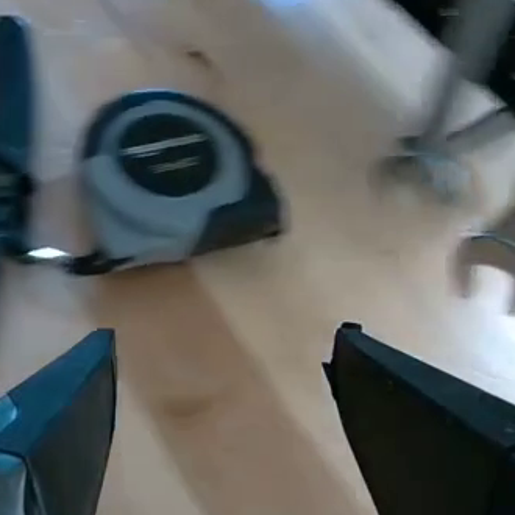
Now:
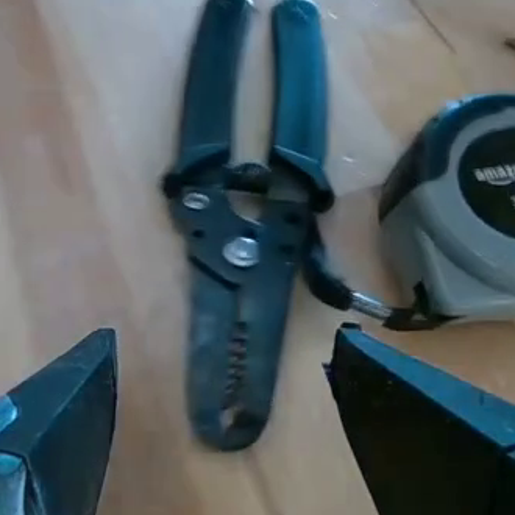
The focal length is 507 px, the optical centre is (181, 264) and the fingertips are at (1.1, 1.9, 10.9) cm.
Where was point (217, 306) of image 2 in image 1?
out of view
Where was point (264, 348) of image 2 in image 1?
out of view
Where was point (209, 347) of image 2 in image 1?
out of view
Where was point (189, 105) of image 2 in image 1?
out of view
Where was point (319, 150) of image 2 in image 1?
[22, 143]
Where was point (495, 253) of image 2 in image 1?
[141, 207]
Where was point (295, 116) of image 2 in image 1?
[3, 116]
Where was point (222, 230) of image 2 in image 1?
out of view
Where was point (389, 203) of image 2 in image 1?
[78, 179]
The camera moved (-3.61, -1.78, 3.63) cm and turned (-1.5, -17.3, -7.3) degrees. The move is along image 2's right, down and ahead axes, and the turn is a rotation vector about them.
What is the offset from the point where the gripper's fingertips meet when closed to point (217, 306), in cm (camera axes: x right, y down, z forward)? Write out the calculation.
Match in image 1: out of view, so can't triangulate
Depth by eye ≈ 13.1 cm
Right of the camera = (x - centre x) · depth / focal length = (217 - 181) · 13.1 / 507 = 0.9 cm
Down from the camera = (y - centre y) · depth / focal length = (306 - 264) · 13.1 / 507 = 1.1 cm
From the fingertips = (right, down, depth) - fingertips = (0.9, 1.1, 13.1) - (1.1, 1.9, 10.9) = (-0.2, -0.8, 2.2) cm
Is that point where the fingertips would close? no
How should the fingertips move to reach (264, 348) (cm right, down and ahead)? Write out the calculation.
Match in image 1: out of view, so can't triangulate
Depth by eye ≈ 12.6 cm
Right of the camera = (x - centre x) · depth / focal length = (264 - 181) · 12.6 / 507 = 2.1 cm
Down from the camera = (y - centre y) · depth / focal length = (348 - 264) · 12.6 / 507 = 2.1 cm
From the fingertips = (right, down, depth) - fingertips = (2.1, 2.1, 12.6) - (1.1, 1.9, 10.9) = (1.0, 0.2, 1.7) cm
Is that point where the fingertips would close? maybe
